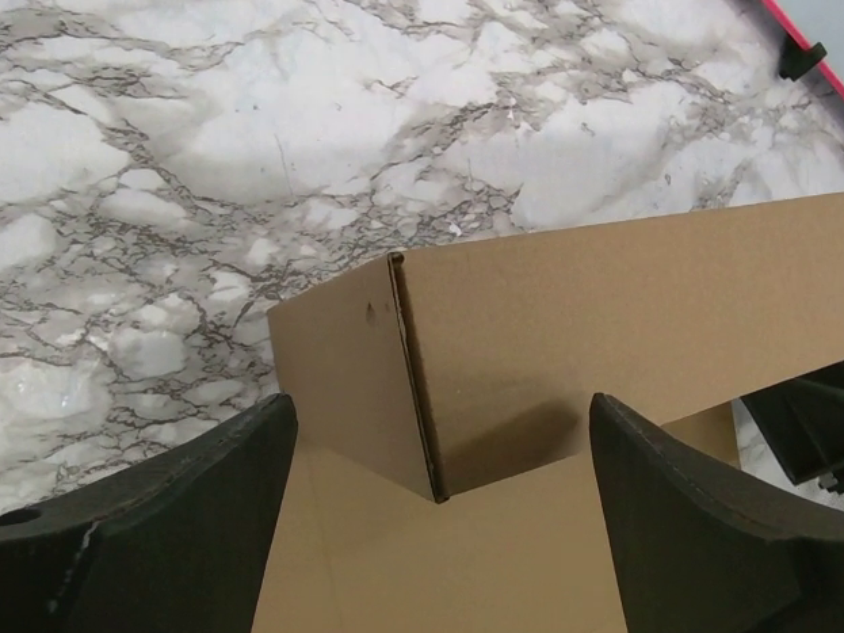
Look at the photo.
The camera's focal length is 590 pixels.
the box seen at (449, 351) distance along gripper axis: 0.5 centimetres
